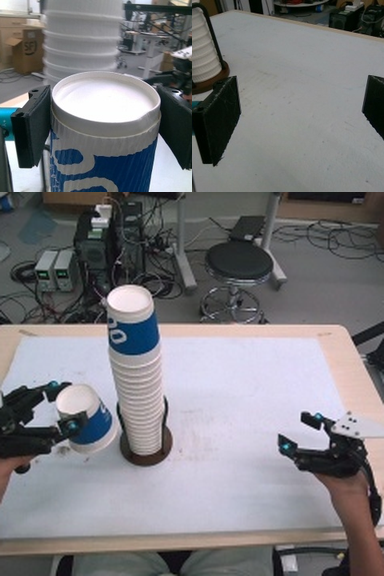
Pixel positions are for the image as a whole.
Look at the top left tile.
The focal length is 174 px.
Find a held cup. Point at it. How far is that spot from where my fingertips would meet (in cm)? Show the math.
Where the fingertips would meet: pixel (102, 107), depth ≈ 11.4 cm
Held cup: pixel (104, 132), depth ≈ 7.0 cm
Ahead = object depth - fingertip depth = 7.0 - 11.4 = -4.4 cm
Right of the fingertips ≈ -0.3 cm
Down from the fingertips ≈ 0.7 cm
Distance = √(ahead² + right² + down²) = √((-4.4)² + (-0.3)² + 0.7²) = 4.5 cm
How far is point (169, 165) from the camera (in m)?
0.366
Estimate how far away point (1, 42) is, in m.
2.667
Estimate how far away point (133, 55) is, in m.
4.708
